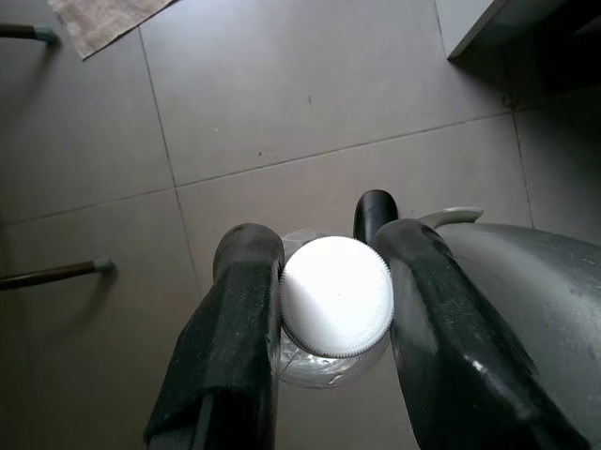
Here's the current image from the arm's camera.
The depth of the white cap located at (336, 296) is 8.5 cm.
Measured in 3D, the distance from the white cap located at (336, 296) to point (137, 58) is 73.1 cm.
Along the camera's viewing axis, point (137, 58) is 67.4 cm out.
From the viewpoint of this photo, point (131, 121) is 69.3 cm away.
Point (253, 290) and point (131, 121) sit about 72.2 cm from each other.
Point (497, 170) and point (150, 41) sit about 62.5 cm from each other.
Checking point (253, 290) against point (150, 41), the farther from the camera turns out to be point (150, 41).
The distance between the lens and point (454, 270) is 7.2 cm.
